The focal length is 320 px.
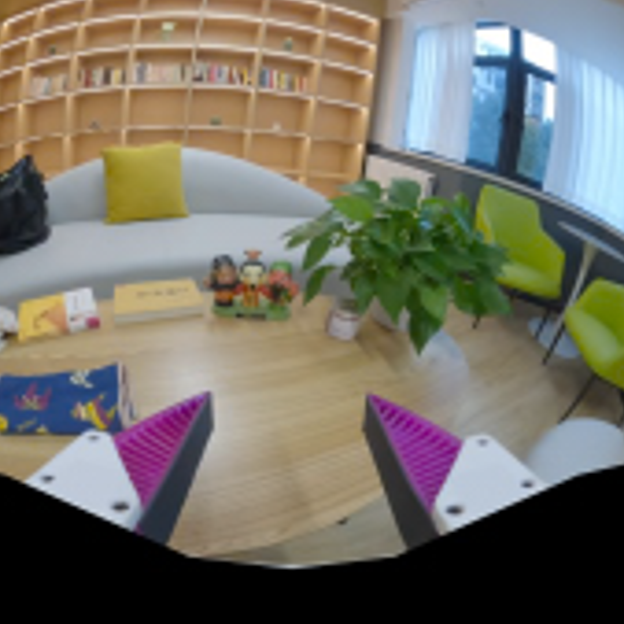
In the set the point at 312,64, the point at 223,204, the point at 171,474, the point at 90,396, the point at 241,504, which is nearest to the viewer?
the point at 171,474

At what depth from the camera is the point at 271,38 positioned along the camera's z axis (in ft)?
6.97

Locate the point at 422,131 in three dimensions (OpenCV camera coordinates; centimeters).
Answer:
(112.5, -173.5, 268.1)

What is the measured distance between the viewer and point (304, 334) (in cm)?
69.3

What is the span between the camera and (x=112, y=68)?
1766 millimetres

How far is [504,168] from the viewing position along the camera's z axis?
2162 mm

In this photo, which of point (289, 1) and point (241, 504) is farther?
point (289, 1)

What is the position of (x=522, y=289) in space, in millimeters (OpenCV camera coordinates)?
(1277, -95, 1647)

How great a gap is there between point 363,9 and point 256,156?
76.77 inches

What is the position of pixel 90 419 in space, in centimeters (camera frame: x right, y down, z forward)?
(-31.5, 16.7, 36.8)

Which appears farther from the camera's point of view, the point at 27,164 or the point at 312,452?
the point at 27,164

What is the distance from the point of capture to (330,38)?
7.329 ft

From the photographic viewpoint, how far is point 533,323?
6.555 ft

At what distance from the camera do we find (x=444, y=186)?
241.2cm

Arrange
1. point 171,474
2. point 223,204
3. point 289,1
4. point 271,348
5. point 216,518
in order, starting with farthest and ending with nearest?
point 289,1 → point 223,204 → point 271,348 → point 216,518 → point 171,474

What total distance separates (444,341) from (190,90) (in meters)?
2.72

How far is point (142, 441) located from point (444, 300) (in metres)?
0.47

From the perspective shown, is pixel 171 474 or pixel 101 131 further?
pixel 101 131

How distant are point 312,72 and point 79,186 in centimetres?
238.9

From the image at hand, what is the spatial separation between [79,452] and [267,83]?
10.393ft

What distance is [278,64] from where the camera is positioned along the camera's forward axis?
2.35 meters

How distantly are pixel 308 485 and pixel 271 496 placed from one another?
0.172 ft

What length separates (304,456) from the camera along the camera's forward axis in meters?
0.43
